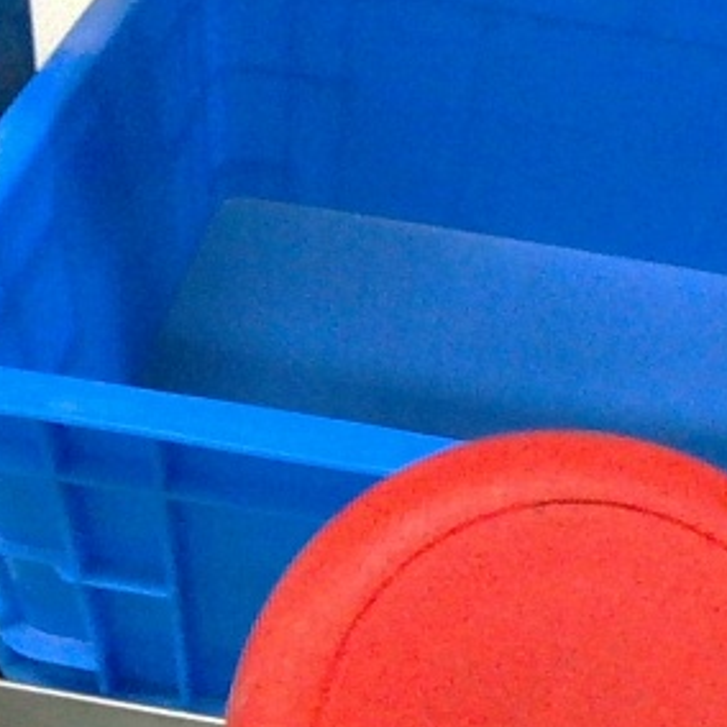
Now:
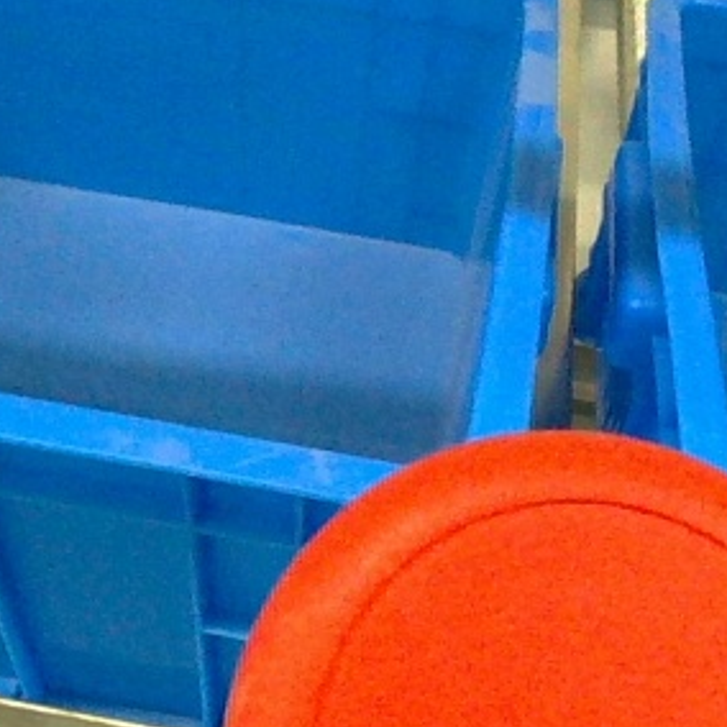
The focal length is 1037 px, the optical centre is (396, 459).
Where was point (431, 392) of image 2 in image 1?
out of view
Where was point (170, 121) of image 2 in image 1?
[652, 177]
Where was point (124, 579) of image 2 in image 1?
out of view
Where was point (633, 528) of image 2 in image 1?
moved
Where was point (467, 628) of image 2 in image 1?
moved
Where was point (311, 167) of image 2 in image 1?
out of view
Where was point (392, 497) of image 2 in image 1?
on the gripper
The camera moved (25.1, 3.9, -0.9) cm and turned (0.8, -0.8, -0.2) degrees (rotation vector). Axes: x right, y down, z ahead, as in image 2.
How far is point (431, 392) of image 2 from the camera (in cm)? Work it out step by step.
Match in image 1: out of view, so can't triangulate
Depth ≈ 49.1 cm
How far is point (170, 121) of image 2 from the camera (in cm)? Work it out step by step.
Match in image 1: (652, 177)
Lens distortion: small
With the camera's turn undone = (652, 177) rotated by (-0.8, 0.8, 0.2) degrees = (667, 192)
Parallax in x = 667 - 170 = 497 px
Pixels from centre = 667 - 396 = 271 px
Depth = (focal length × move right - pixels from centre × move ahead) / parallax = (1037 × 25.1 - 271 × (-0.9)) / 497 = (26028.7 - (-243.9)) / 497 = 26272.6 / 497 = 52.9 cm
